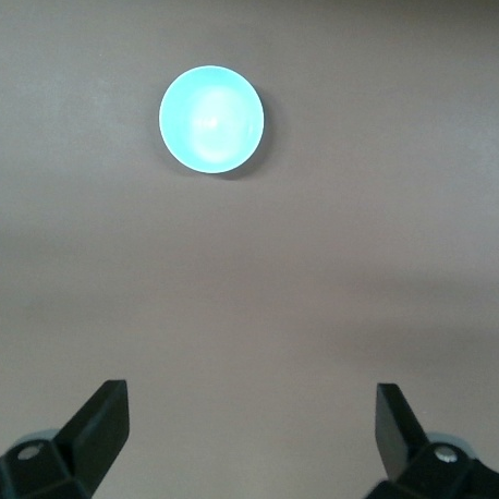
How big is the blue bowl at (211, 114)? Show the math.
True size: about 12.3 cm
Edge pixels: (211, 65), (211, 172)
Size in the image = 172 - 65 = 107 px
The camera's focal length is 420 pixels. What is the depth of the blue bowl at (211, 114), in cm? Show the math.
Distance = focal length * true size / size in the image = 420 * 12.3 / 107 = 48.3 cm
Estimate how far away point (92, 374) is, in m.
0.57
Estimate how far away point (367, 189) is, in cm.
53.9
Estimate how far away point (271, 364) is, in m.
0.57
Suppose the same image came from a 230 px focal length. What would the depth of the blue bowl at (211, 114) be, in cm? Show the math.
Distance = focal length * true size / size in the image = 230 * 12.3 / 107 = 26.4 cm
